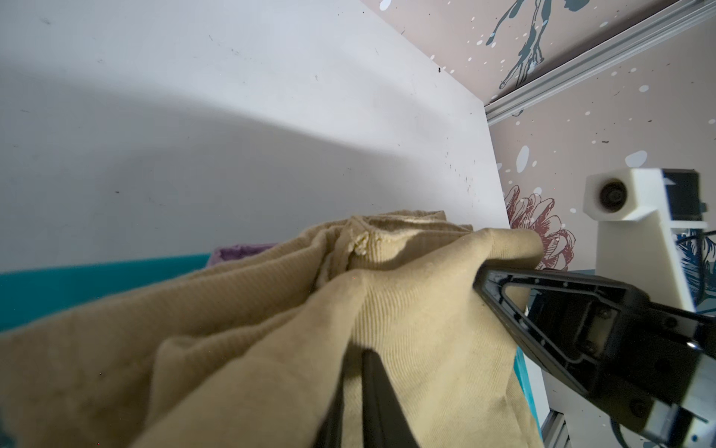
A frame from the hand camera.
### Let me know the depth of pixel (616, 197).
It's roughly 164 mm from the lens.

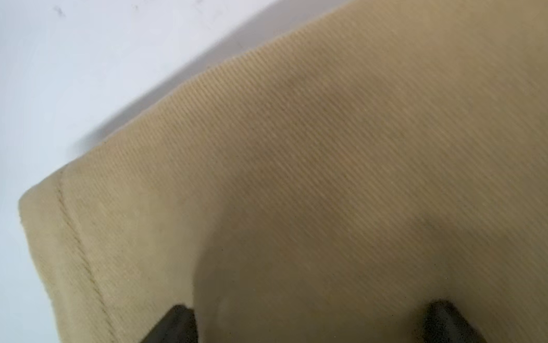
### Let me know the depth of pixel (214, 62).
It's roughly 135 mm from the lens.

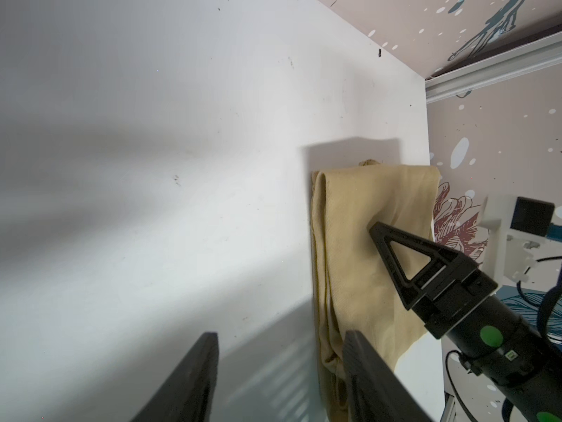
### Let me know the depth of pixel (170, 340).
It's roughly 143 mm from the lens.

